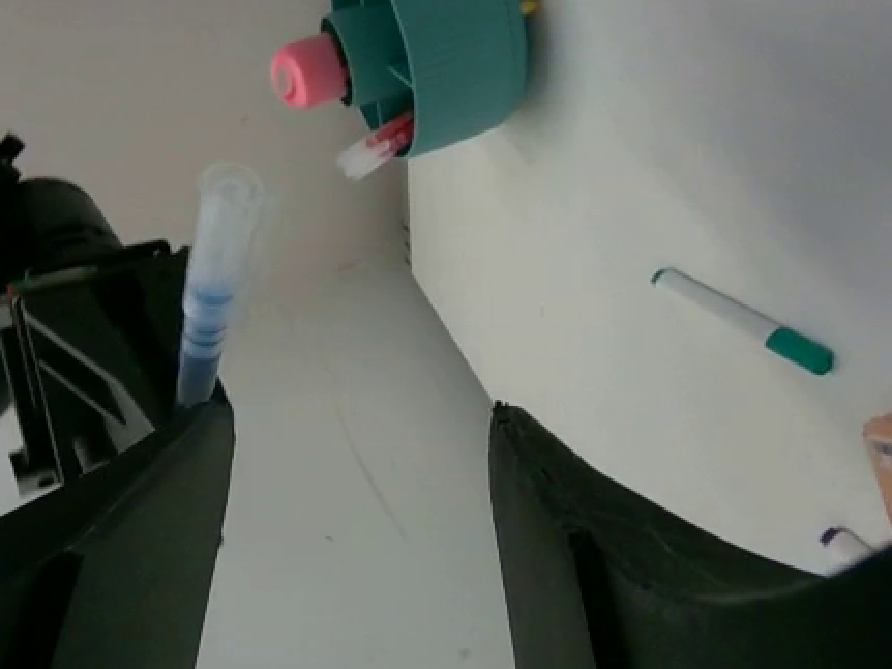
### Please say distance from gripper finger tip until the teal-tipped pen located at (746, 326).
12.8 inches

### Give the depth of the red pen located at (379, 146) relative to the camera.
22.4 inches

### Along the approach vector, what's the offset from the TCP to the pink marker?
14.7 inches

### What's the left-right separation from the fingertips to the pink marker?
1.7 inches to the left

